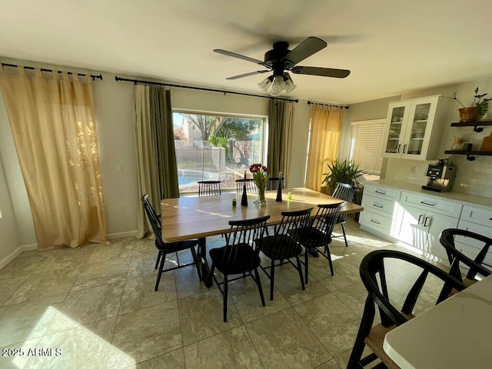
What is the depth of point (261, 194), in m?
2.424
